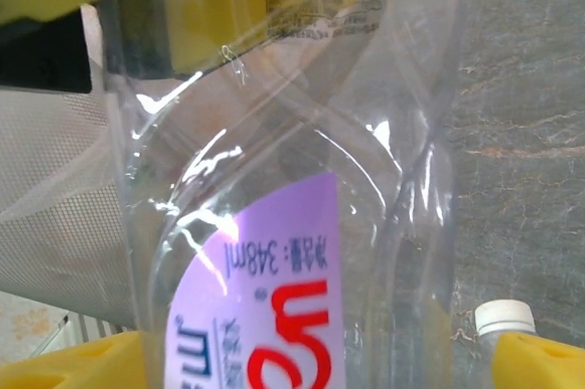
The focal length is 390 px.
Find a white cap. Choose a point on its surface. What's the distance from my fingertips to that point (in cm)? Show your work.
Where the fingertips would meet: at (325, 350), depth ~ 9.3 cm
White cap: at (495, 316), depth ~ 22.6 cm
Forward = object depth - fingertip depth = 22.6 - 9.3 = 13.3 cm
Right of the fingertips ~ 9.9 cm
Down from the fingertips ~ 3.0 cm
Distance = sqrt(forward**2 + right**2 + down**2) = sqrt(13.3**2 + 9.9**2 + 3.0**2) = 16.8 cm
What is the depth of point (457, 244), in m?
0.318
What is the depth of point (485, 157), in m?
0.349
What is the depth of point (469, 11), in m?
0.480
